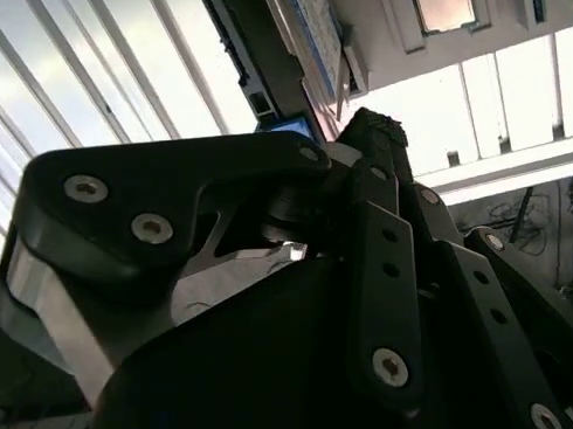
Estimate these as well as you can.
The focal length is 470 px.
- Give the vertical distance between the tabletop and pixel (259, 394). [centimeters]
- Approx. 27.8 centimetres
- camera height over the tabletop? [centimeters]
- Approx. 31.2 centimetres
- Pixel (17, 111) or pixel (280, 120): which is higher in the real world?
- Pixel (280, 120)
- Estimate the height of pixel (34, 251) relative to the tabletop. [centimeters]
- Approx. 26.3 centimetres
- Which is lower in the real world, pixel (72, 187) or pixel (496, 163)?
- Pixel (496, 163)
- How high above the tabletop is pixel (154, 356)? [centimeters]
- Approx. 27.7 centimetres
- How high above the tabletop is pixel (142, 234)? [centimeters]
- Approx. 25.9 centimetres
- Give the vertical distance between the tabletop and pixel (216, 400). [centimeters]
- Approx. 28.0 centimetres
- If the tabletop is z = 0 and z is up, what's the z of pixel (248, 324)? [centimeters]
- Approx. 26.7 centimetres
